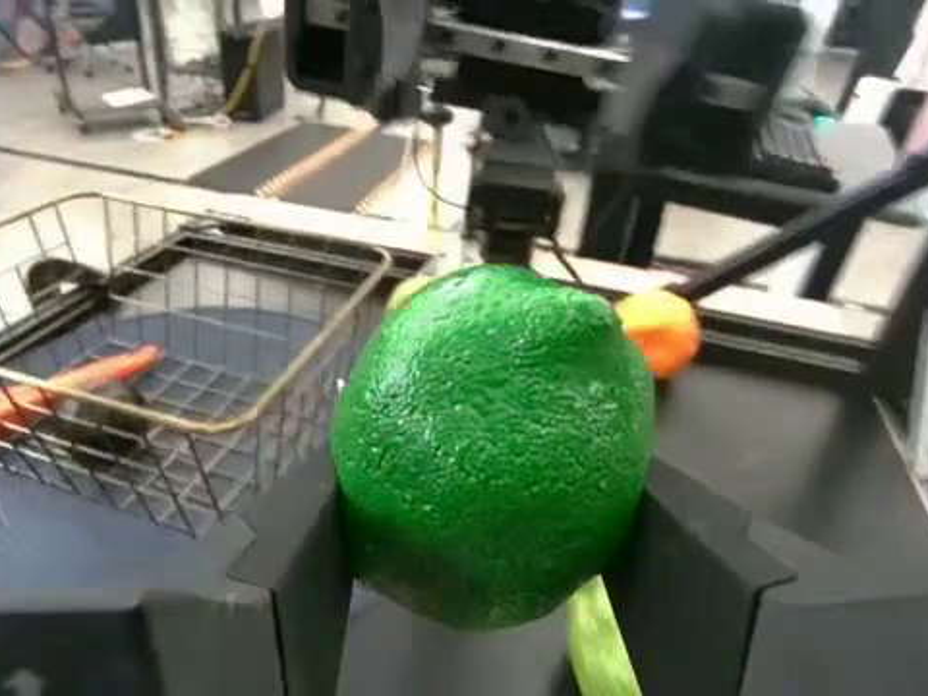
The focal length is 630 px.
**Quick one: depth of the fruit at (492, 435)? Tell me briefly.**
Depth: 7.7 cm.

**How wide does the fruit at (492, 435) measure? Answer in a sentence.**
My estimate is 4.2 cm.

